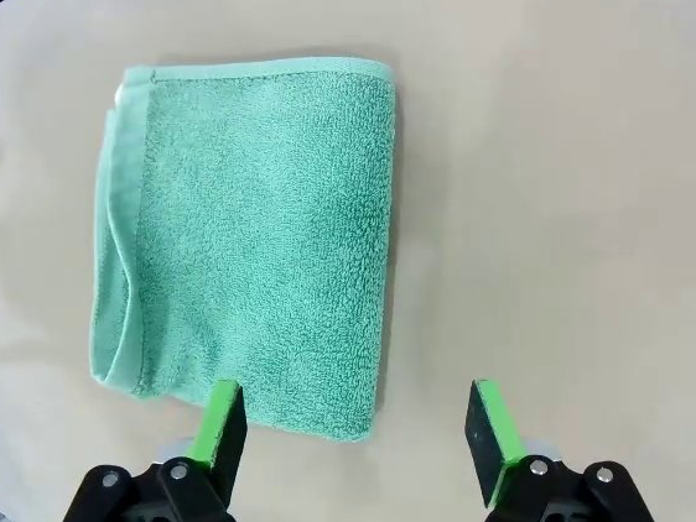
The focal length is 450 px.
What depth would a depth sensor at the camera report for the spot at pixel <529, 115>? A rough figure will do.
Answer:
~19 centimeters
Work out which of the spot at pixel <276, 58> and the spot at pixel <540, 12> is closer to the camera.
Answer:
the spot at pixel <540, 12>
Find the depth of the spot at pixel <530, 255>. A rough figure will do.
Answer:
~20 centimeters
